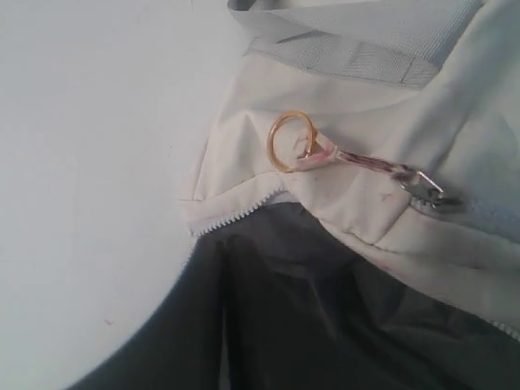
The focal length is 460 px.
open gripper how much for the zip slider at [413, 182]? ~0.010 m
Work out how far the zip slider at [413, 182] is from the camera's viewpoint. ~0.198 m
